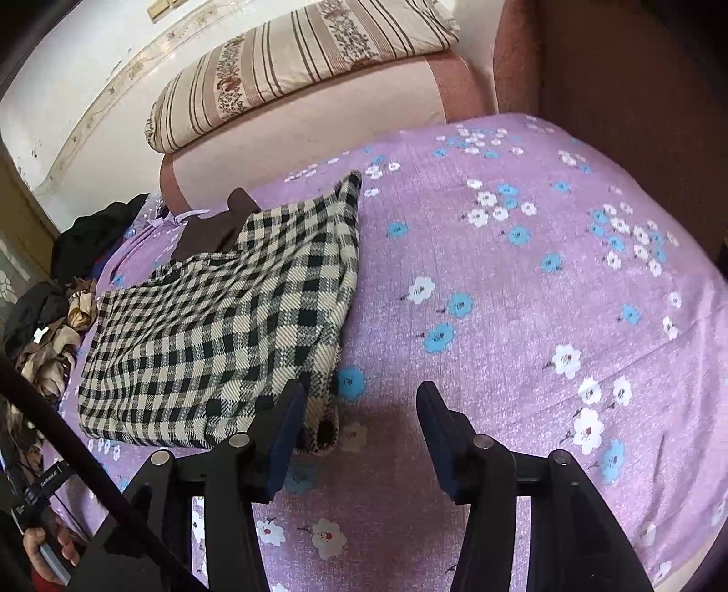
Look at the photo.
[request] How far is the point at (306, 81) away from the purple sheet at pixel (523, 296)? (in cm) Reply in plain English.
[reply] Somewhere around 52.8 cm.
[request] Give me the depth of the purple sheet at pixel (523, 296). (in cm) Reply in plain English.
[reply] It's 18.3 cm away.
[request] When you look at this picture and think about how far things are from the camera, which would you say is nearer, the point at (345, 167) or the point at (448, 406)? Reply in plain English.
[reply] The point at (448, 406), I think.
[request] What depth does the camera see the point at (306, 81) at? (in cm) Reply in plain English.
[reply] Depth: 39.2 cm.
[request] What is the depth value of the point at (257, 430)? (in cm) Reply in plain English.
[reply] I'd say 8.3 cm.
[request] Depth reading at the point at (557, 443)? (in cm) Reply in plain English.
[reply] Estimated at 11.5 cm.
